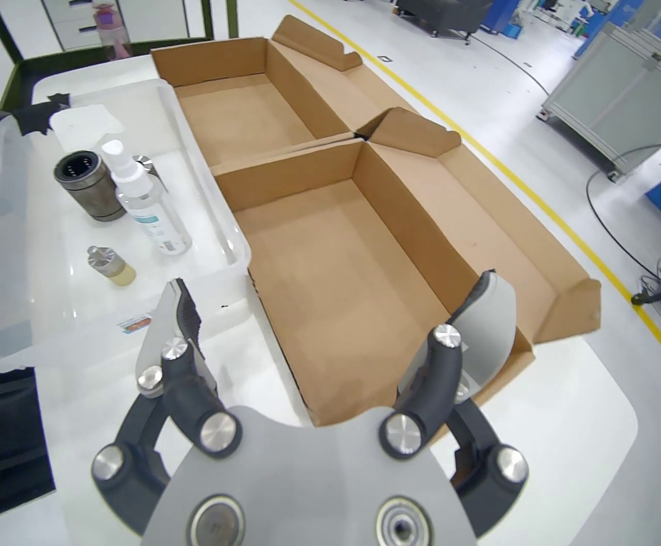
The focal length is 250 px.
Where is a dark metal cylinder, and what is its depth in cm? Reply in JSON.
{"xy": [85, 184], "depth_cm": 25.9}
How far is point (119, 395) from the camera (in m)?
0.230
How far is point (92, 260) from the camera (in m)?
0.237
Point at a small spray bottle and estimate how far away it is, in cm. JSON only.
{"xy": [146, 206], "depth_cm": 22.5}
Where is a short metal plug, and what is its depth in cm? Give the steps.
Location: (111, 263)
Opposite edges: (89, 246), (129, 283)
Apparent size = sqrt((129 - 89)**2 + (283 - 246)**2) = 54 px
True size ~ 5.5 cm
Distance = focal length * true size / apparent size = 250 * 5.5 / 54 = 25.5 cm
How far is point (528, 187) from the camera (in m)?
1.544
